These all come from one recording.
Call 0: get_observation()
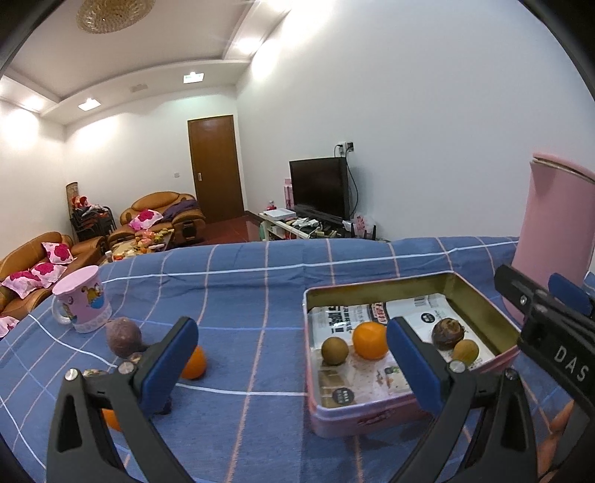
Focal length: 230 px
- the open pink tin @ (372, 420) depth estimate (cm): 12
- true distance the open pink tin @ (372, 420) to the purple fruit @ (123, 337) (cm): 25
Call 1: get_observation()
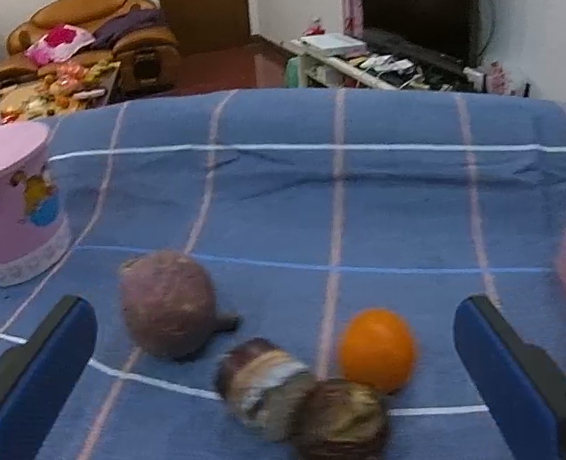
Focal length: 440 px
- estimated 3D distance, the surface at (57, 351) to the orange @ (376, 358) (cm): 12
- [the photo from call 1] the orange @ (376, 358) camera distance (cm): 17
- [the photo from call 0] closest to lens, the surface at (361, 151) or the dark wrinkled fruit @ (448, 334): dark wrinkled fruit @ (448, 334)
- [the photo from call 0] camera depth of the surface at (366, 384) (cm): 17
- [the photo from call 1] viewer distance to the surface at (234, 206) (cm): 29
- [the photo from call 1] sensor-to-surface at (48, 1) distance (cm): 318
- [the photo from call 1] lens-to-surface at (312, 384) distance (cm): 16
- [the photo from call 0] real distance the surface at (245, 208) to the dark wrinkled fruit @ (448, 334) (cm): 452
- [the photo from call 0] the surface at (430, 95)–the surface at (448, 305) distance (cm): 118
